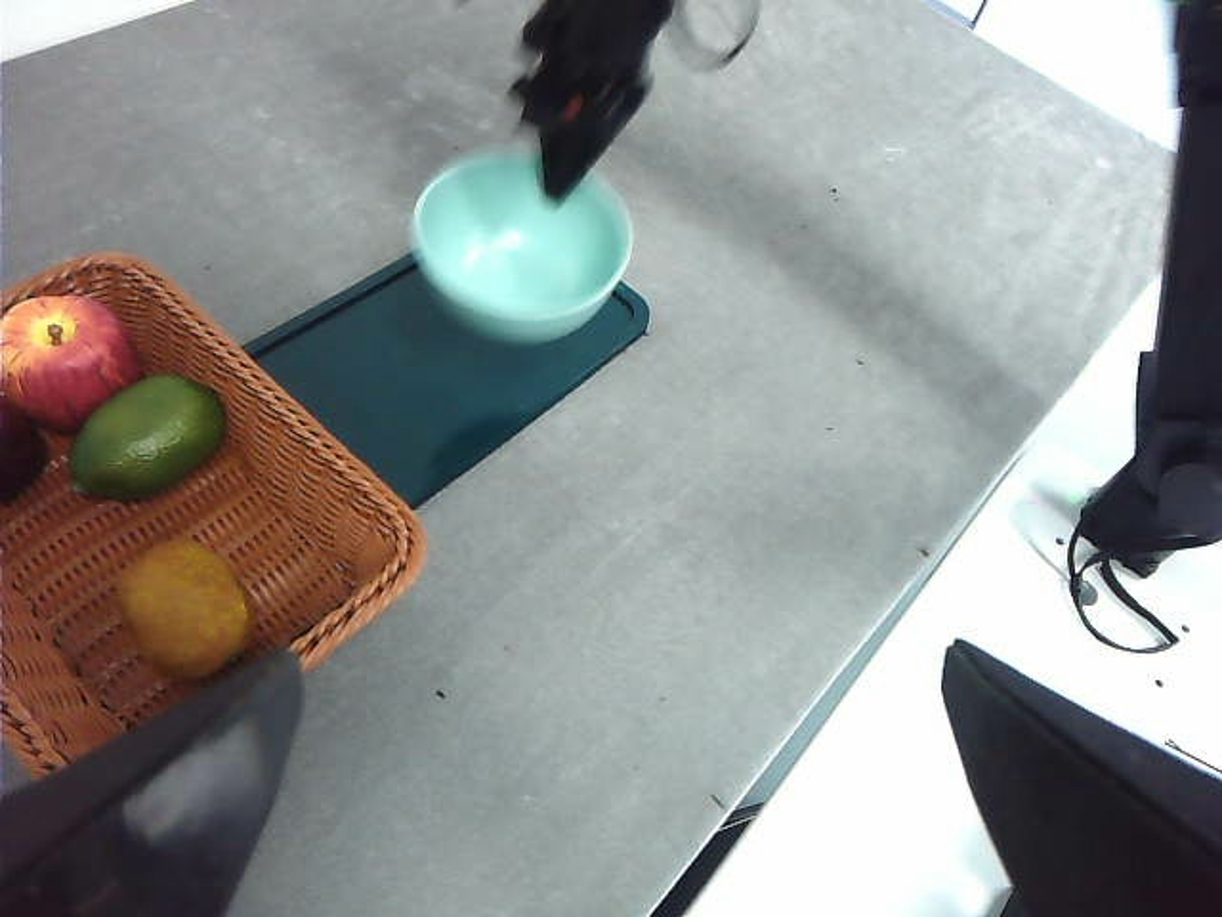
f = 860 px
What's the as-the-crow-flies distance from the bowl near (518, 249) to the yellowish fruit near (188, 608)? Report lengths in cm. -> 31.2 cm
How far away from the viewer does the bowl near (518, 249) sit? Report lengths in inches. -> 23.5 in
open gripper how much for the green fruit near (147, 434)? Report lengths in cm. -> 5.5 cm
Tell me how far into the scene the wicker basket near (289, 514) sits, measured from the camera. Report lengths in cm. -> 49.9 cm
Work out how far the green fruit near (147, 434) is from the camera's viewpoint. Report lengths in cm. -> 46.1 cm
